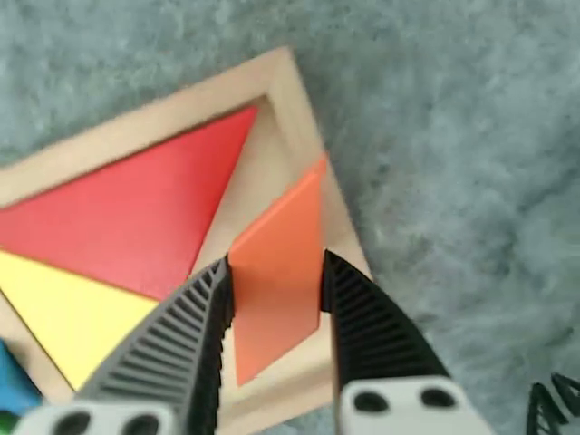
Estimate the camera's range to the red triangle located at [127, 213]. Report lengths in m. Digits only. 0.120
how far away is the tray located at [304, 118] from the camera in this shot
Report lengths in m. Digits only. 0.113
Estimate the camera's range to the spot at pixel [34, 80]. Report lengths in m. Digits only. 0.114
